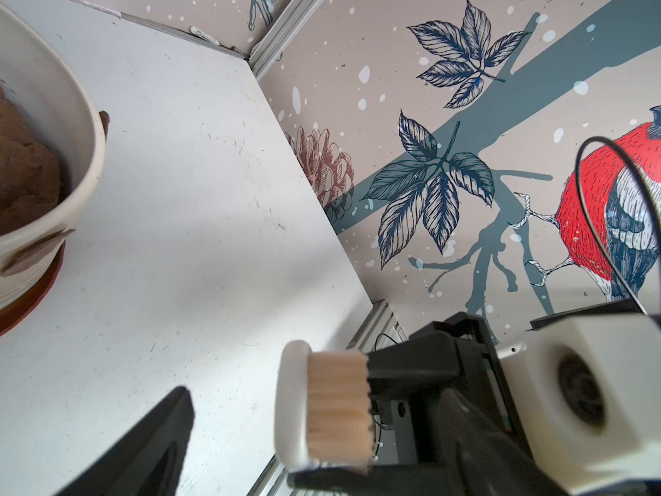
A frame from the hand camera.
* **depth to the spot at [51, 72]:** 19.6 cm
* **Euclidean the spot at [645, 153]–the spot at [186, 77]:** 84.3 cm
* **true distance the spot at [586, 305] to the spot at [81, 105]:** 84.4 cm
